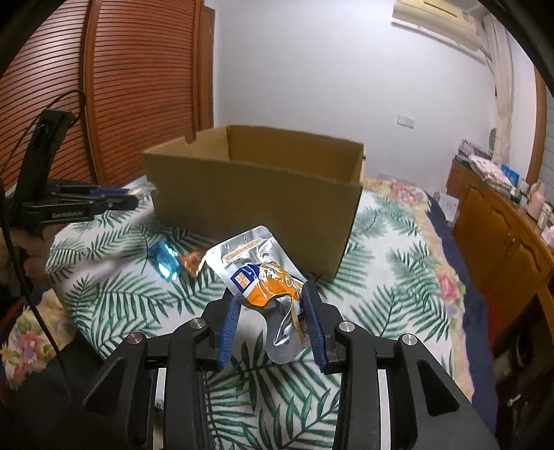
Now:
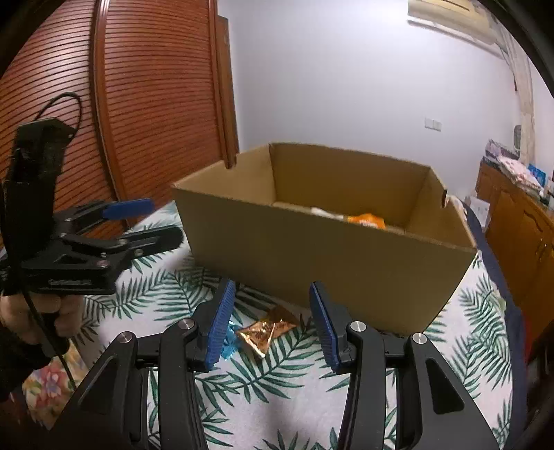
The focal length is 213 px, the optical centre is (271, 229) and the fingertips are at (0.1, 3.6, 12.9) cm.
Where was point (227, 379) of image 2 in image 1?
[167, 296]
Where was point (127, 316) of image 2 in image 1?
[99, 257]
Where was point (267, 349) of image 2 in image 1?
[198, 272]
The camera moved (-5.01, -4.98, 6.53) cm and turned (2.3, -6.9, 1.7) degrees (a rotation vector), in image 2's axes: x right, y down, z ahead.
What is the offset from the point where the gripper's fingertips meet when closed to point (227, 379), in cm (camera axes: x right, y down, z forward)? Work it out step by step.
Same point in image 1: (167, 296)
Lens distortion: too large to triangulate
Depth: about 15.8 cm
Right of the camera: about -4.0 cm
Down from the camera: about 13.8 cm
From the fingertips = (right, down, depth) - fingertips = (-4.0, 13.8, 15.8) - (0.1, 3.6, 12.9) = (-4.1, 10.2, 2.9) cm
If I closed now, would that point be between the fingertips? no
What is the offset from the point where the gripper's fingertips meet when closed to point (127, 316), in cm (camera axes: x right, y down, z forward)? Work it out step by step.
Same point in image 1: (99, 257)
Lens distortion: too large to triangulate
Depth: about 21.0 cm
Right of the camera: about -18.3 cm
Down from the camera: about 11.0 cm
From the fingertips = (right, down, depth) - fingertips = (-18.3, 11.0, 21.0) - (0.1, 3.6, 12.9) = (-18.4, 7.4, 8.1) cm
If I closed now, would that point be between the fingertips? no
